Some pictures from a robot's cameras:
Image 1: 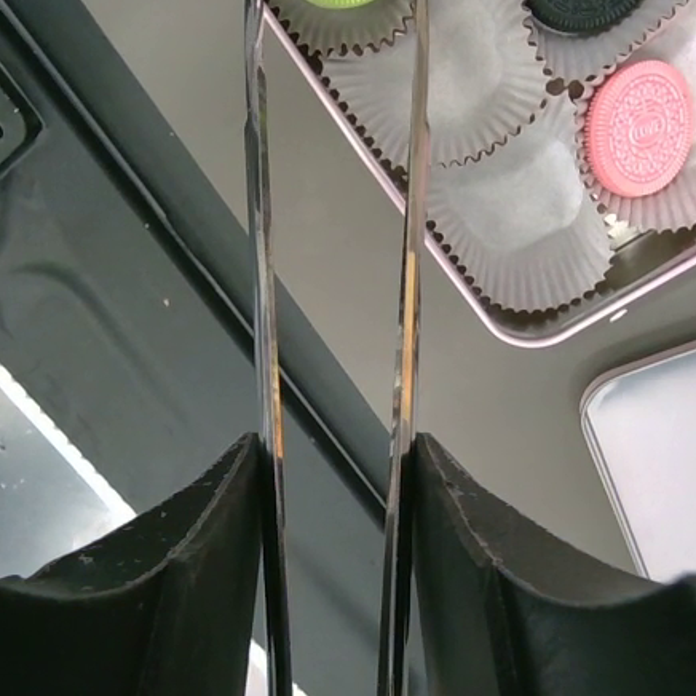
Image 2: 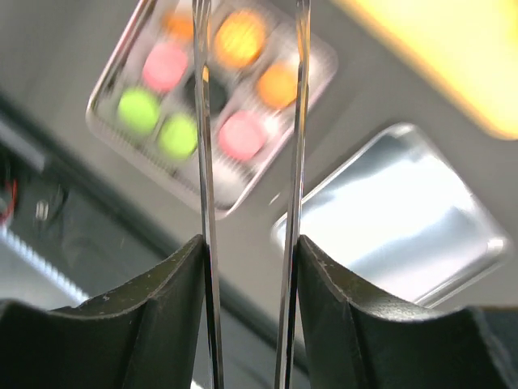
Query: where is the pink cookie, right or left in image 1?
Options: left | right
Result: right
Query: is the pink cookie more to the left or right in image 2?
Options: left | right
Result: left
